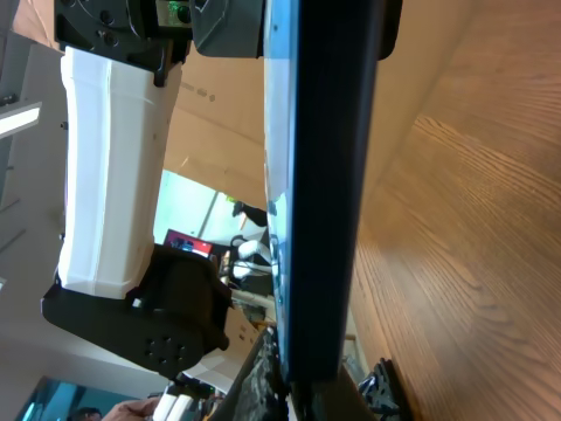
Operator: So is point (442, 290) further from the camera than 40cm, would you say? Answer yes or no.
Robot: yes
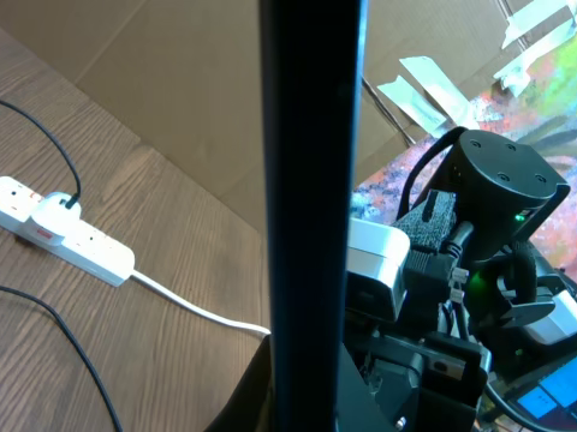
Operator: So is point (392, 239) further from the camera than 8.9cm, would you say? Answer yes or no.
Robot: yes
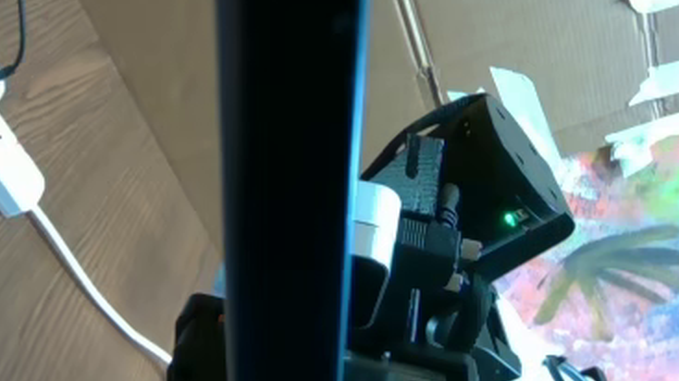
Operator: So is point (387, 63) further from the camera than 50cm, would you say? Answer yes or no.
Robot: yes
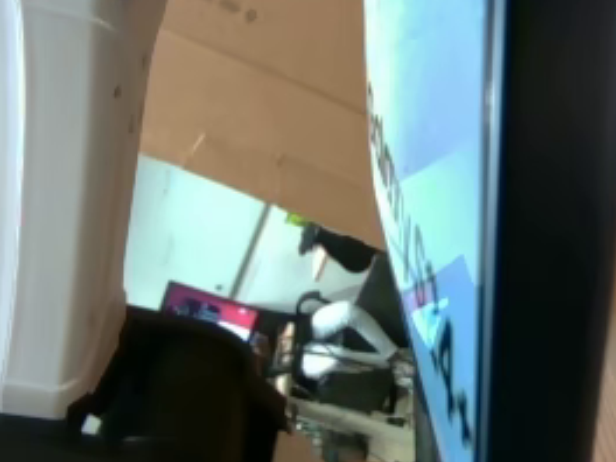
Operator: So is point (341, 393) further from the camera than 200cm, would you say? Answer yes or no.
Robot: yes
